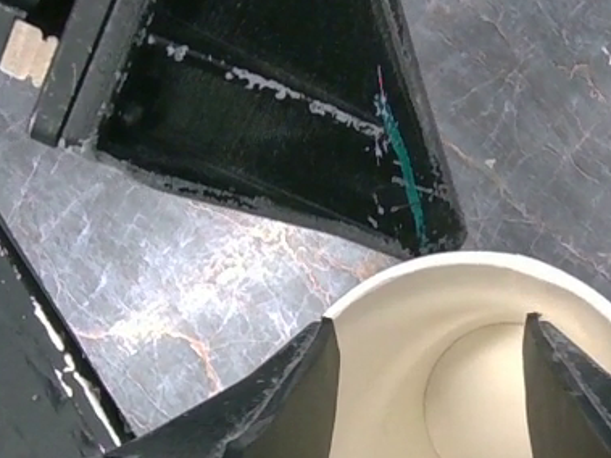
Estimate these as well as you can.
How far back from the lens is the surface at 369,28 (inches)? Leave out the unit.
5.2

does the camera sit more than 9 in from the surface at 313,371
(Y/N)
N

Could you estimate how far the surface at 149,276 is from the camera (inches)? Leave out the unit.
14.0

Guess how far the surface at 244,10 is from the lens. Use inches. Leave out the unit.
5.1

